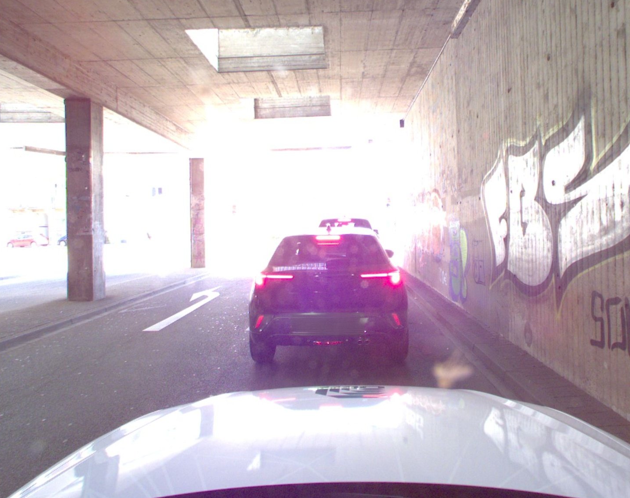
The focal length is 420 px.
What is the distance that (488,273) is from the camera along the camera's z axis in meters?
5.88

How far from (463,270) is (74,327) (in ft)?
20.6

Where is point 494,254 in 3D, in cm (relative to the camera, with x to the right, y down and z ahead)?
(245, 6, 560)

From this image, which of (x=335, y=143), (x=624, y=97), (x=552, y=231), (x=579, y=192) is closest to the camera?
(x=624, y=97)

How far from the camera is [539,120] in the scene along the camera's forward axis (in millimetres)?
4103

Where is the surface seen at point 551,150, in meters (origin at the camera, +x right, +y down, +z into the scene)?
(2.30, -0.95, 3.90)

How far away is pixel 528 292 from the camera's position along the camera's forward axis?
14.9ft

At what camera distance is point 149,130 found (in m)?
11.5

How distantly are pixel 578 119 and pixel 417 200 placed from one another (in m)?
7.98

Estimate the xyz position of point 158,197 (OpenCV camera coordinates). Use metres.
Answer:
(-17.48, -5.87, 49.29)

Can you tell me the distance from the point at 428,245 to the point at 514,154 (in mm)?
5221

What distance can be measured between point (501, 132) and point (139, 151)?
635 inches

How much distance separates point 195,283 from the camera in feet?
40.0

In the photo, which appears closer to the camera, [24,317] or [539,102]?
[539,102]

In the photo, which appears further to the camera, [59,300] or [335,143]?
[335,143]

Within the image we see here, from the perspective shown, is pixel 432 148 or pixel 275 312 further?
pixel 432 148

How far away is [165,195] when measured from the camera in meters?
49.0

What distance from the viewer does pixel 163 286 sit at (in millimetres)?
11025

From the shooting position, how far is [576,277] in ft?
11.8

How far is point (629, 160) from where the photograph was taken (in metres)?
2.80

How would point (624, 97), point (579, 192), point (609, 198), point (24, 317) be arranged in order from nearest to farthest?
1. point (624, 97)
2. point (609, 198)
3. point (579, 192)
4. point (24, 317)

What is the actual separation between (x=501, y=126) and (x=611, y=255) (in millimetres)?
2579

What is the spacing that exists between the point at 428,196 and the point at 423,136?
1539 mm
